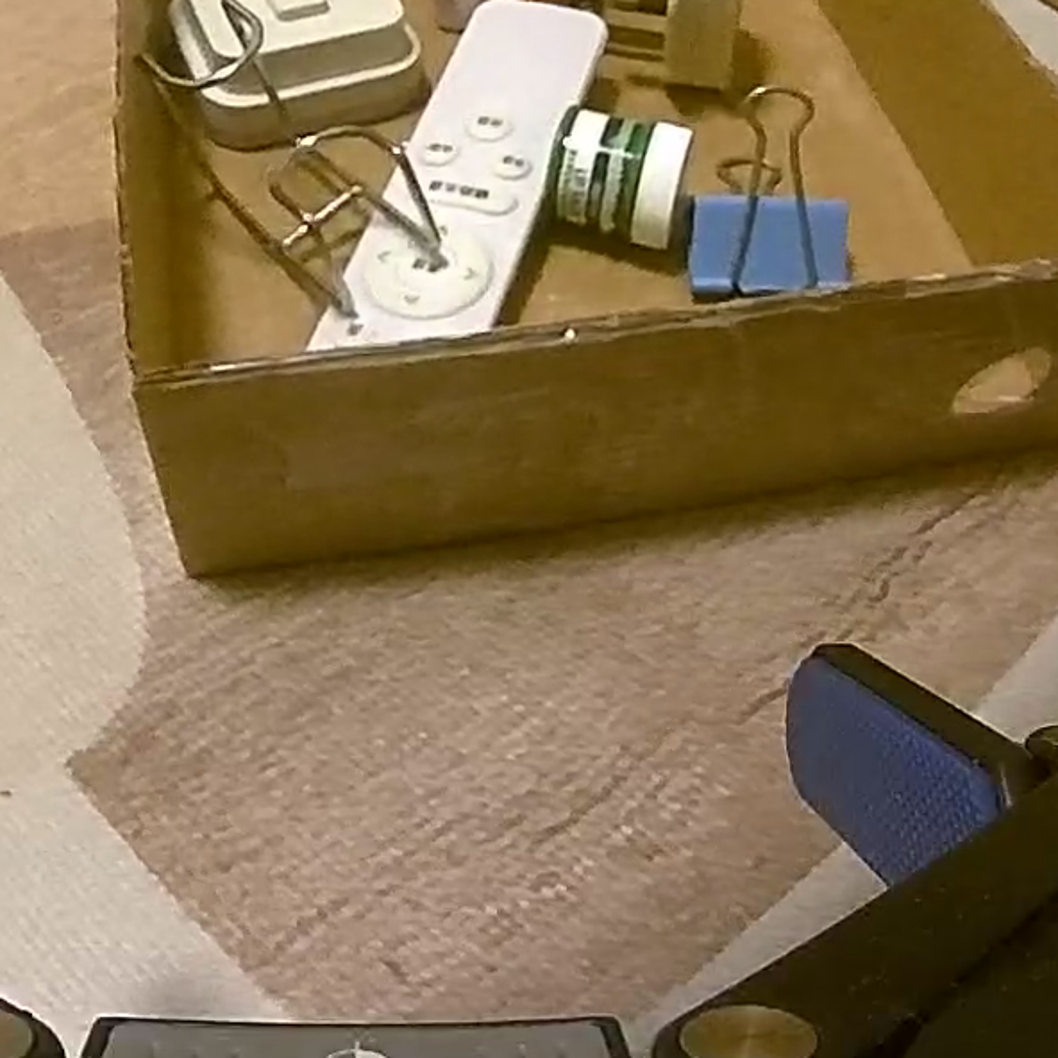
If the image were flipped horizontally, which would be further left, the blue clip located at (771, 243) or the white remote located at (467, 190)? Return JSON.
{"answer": "the blue clip"}
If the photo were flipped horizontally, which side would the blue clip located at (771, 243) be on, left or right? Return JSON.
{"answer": "left"}
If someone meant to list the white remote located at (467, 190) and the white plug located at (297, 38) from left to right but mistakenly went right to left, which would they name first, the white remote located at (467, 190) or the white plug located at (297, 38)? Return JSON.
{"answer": "the white remote"}
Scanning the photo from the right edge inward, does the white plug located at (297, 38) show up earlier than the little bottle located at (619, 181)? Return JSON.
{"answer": "no"}
